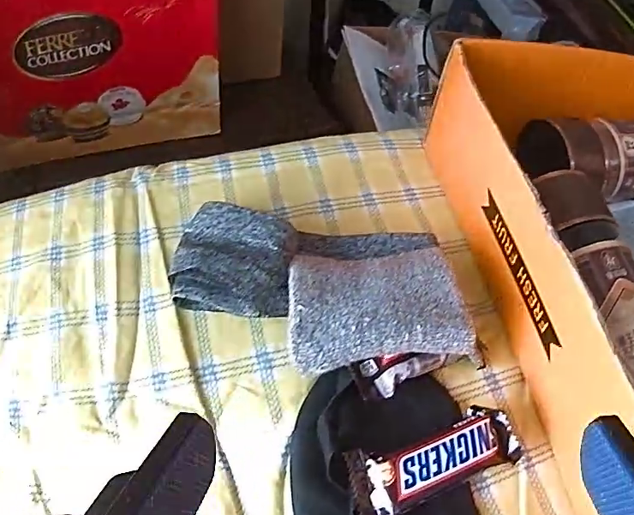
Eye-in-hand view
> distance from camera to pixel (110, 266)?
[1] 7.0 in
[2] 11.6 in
2
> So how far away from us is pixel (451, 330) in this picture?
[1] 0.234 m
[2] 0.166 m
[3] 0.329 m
1
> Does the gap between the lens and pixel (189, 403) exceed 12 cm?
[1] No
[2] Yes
2
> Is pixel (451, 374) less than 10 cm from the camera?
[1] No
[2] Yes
1
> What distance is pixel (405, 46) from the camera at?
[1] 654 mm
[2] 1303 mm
1
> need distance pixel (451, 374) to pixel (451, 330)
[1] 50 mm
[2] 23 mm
1
